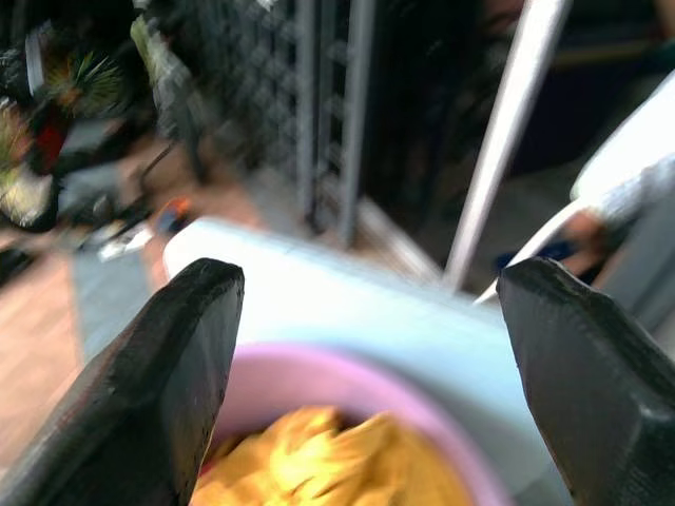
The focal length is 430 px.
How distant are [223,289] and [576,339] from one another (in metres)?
0.063

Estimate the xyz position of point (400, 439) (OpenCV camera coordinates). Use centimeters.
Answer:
(4.0, 12.4, 27.6)

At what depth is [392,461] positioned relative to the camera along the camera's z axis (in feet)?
0.874

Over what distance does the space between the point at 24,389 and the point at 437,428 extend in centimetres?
100.0

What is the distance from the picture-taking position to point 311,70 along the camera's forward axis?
0.976m

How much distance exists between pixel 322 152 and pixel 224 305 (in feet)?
3.412

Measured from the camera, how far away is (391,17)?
0.861m

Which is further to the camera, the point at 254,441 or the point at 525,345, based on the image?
the point at 254,441

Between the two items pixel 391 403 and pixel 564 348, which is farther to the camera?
pixel 391 403

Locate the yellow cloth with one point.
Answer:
[315,464]

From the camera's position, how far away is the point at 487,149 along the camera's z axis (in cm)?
83.6

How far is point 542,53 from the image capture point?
731 mm

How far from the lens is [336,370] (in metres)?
0.314

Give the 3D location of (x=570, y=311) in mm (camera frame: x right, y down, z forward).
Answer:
(40, 11, 73)

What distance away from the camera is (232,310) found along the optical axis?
90 millimetres

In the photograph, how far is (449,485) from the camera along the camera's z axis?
0.253m

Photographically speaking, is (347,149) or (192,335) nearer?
(192,335)

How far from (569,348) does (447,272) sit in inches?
35.75
